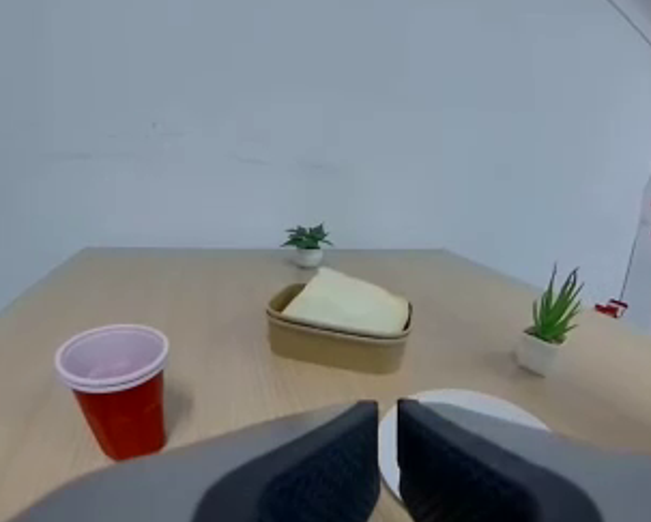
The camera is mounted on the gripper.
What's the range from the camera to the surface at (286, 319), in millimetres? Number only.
347
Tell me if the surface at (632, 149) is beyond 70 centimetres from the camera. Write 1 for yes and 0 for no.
1
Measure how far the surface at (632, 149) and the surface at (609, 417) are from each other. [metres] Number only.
2.083
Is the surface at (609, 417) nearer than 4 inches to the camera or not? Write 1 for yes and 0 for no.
0
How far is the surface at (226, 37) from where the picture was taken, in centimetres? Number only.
71.1
